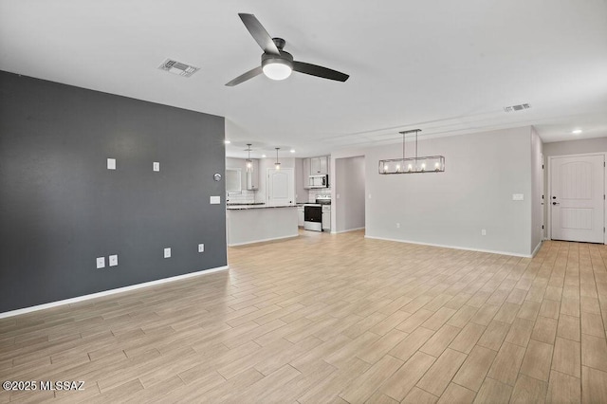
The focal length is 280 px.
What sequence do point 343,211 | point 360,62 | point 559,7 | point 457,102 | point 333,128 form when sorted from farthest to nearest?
point 343,211 → point 333,128 → point 457,102 → point 360,62 → point 559,7

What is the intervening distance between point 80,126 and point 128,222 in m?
1.32

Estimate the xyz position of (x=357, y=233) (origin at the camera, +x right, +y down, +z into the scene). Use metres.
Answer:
(1.68, 0.99, 8.79)

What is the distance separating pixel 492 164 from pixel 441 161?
116 centimetres

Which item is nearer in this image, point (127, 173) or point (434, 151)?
point (127, 173)

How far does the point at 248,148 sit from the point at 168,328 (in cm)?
600

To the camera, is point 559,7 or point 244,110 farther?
point 244,110

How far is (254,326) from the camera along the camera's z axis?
2.76 meters

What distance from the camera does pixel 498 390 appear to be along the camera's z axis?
185 centimetres

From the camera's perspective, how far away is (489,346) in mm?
2369

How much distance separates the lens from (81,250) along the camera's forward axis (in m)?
3.46

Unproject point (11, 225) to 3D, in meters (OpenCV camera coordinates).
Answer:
(-3.16, 0.25, 3.04)

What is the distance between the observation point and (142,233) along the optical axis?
13.0ft

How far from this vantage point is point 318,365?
212cm

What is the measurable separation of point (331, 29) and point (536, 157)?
6.05 meters

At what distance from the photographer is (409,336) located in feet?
8.36

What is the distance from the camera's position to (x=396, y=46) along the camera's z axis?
99.0 inches

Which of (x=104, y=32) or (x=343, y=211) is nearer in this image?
(x=104, y=32)

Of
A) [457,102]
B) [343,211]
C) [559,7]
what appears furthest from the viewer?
[343,211]

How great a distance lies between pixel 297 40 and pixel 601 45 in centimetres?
271

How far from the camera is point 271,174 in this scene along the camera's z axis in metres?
10.4

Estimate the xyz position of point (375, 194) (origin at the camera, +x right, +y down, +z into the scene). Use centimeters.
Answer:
(201, -20, 789)

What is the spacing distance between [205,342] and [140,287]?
2014 millimetres
